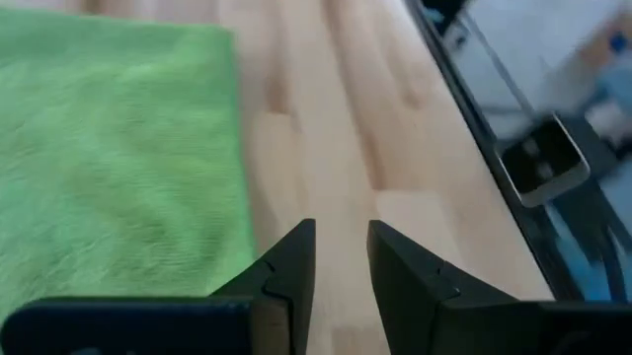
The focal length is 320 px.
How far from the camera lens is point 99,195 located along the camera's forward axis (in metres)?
0.147

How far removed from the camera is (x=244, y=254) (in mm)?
150

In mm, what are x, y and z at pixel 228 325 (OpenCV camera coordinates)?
(-10, 16, 35)

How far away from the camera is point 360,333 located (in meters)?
0.145

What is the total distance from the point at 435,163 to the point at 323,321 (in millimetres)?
130

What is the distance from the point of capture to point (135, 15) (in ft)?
0.712

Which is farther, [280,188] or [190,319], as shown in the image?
[280,188]

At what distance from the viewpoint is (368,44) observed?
0.269 m

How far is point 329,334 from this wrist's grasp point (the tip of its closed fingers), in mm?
60

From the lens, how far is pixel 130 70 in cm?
19.0

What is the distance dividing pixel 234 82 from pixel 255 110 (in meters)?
0.027

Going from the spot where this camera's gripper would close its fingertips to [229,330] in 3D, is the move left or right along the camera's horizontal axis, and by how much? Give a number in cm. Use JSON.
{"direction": "left", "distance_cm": 2.0}

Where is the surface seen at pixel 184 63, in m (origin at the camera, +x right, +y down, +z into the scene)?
(-0.087, -0.075, 0.205)

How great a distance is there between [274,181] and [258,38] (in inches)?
4.89

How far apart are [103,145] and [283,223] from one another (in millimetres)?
100

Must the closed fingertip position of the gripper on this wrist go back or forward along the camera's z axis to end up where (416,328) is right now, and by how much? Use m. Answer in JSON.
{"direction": "back", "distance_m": 0.040}

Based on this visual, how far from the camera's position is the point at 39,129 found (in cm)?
15.6

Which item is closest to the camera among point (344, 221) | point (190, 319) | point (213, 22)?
point (190, 319)

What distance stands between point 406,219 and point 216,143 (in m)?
0.116

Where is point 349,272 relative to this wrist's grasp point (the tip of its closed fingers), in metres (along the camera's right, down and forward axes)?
(0.005, 0.027, 0.050)

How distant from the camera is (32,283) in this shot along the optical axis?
0.123 m

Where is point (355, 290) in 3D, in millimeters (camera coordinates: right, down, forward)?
(18, 54, 155)

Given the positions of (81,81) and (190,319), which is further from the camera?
(81,81)

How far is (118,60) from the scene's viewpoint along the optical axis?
0.630 feet

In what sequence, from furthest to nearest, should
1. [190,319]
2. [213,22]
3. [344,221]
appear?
[213,22] → [344,221] → [190,319]

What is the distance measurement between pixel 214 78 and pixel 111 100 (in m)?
0.060

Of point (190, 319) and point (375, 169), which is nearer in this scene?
point (190, 319)
